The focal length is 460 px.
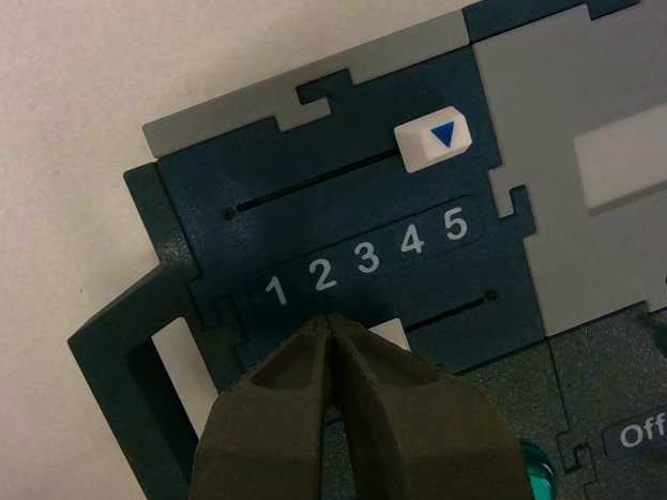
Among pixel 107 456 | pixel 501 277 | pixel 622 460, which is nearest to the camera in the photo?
pixel 501 277

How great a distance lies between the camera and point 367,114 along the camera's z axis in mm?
136

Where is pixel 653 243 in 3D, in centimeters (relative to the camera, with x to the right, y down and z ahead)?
(10.6, -0.2, 16.1)

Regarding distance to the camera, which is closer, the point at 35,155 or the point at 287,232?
the point at 287,232

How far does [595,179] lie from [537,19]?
53 mm

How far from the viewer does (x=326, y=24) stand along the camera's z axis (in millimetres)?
210

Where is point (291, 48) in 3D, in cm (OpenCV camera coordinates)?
(-1.9, -9.2, 20.9)

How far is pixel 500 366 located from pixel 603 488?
0.068 meters

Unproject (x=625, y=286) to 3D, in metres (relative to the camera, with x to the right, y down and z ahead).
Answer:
(0.098, 0.012, 0.162)

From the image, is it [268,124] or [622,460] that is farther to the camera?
[622,460]

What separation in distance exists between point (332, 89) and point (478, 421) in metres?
0.097

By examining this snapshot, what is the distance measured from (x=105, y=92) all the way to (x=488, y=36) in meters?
0.161

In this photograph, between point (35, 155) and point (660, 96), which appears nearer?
point (660, 96)

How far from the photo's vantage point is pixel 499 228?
0.150m

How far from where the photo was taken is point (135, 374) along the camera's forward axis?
0.470 feet

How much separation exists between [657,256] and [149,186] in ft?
0.544

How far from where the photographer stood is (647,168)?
156 millimetres

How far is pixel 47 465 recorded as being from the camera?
0.759ft

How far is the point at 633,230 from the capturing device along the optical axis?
6.26 inches

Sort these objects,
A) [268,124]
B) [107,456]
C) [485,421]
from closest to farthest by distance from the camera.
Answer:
[485,421] < [268,124] < [107,456]

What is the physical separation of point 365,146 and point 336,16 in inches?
4.12

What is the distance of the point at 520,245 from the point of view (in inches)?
6.01

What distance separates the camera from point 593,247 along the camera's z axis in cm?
15.8
